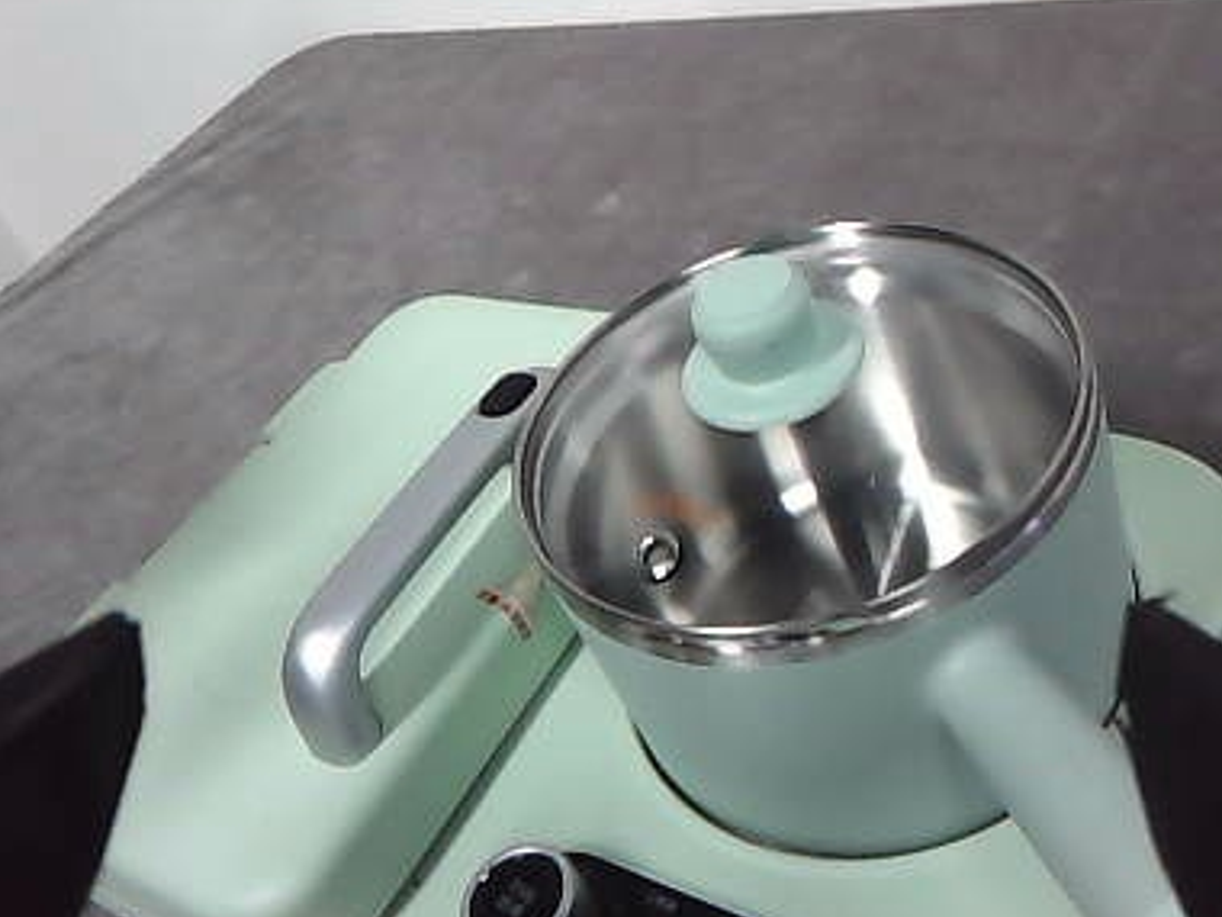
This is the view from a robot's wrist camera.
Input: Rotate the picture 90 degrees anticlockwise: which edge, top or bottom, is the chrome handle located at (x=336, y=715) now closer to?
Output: bottom
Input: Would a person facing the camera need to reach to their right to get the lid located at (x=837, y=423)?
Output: no
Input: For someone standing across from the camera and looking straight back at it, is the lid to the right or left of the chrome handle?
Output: left
